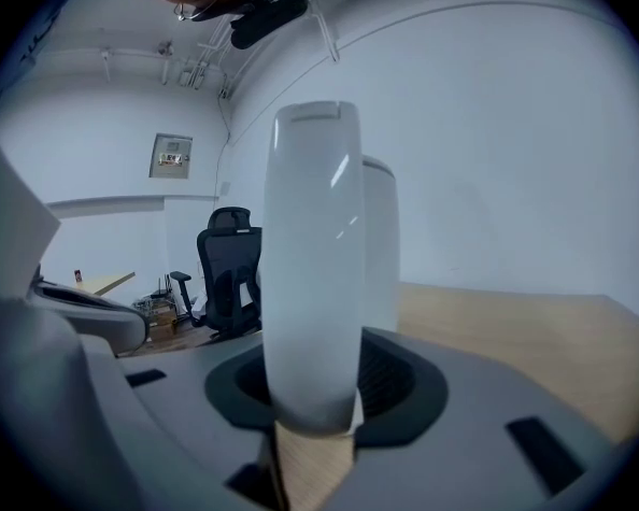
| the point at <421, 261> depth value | 0.508 m |
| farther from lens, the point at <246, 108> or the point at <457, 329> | the point at <246, 108> |
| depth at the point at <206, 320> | 0.838 m |
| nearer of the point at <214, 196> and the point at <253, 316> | the point at <253, 316> |
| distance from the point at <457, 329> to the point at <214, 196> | 2.137 m |
